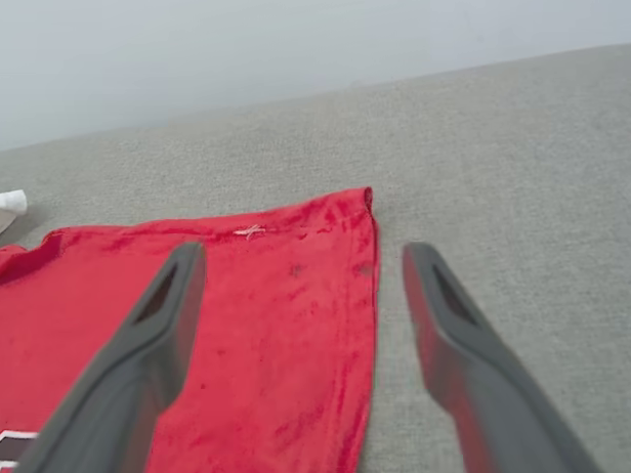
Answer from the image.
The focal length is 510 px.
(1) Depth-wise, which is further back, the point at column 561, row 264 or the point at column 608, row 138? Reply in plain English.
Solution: Comparing the point at column 608, row 138 and the point at column 561, row 264, the more distant object is the point at column 608, row 138.
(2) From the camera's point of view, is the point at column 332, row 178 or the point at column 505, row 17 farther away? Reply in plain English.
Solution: In terms of distance to the camera, between the point at column 505, row 17 and the point at column 332, row 178 the larger belongs to the point at column 505, row 17.
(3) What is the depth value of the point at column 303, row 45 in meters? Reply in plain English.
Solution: The point at column 303, row 45 appears at a camera distance of 0.615 m.
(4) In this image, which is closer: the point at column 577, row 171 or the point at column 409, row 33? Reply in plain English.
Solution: Of the point at column 577, row 171 and the point at column 409, row 33, nearest the camera position is the point at column 577, row 171.
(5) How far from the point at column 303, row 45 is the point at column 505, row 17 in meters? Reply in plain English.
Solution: Straight-line distance, the point at column 505, row 17 to the point at column 303, row 45: 0.240 m.
